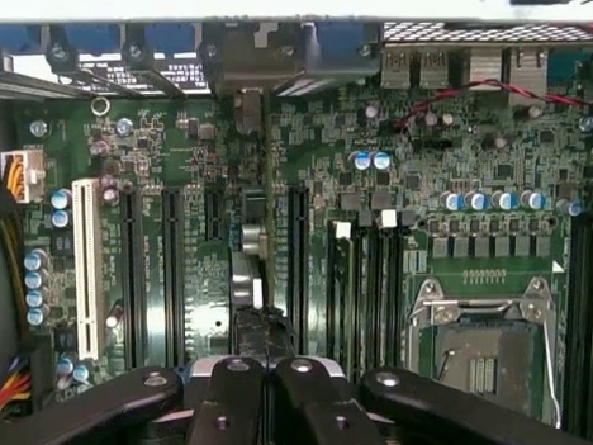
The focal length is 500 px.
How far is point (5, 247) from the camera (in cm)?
23.8
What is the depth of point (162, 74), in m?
0.151
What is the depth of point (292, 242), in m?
0.242
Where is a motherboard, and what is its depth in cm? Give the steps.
Pixel: (403, 218)
Endpoints: (25, 240), (574, 237)
Size in the image = √((574 - 25)² + (240 - 237)²) = 549 px
Actual size ≈ 27.4 cm
Distance from the camera = focal length · actual size / size in the image = 500 · 27.4 / 549 = 25.0 cm
